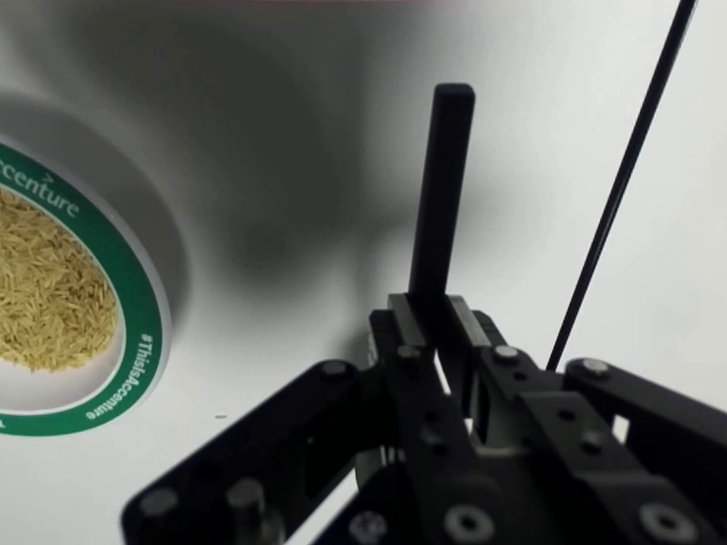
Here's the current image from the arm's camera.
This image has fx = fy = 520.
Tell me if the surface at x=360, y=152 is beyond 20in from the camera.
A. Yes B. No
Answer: B. No
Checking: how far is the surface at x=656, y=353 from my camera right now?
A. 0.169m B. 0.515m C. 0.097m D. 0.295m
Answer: D. 0.295m
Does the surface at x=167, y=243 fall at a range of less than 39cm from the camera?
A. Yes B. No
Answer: A. Yes
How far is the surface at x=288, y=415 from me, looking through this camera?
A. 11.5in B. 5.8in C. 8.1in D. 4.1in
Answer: D. 4.1in
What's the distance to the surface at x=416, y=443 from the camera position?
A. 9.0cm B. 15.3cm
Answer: A. 9.0cm
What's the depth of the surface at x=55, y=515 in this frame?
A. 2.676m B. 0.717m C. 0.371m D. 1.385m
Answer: C. 0.371m
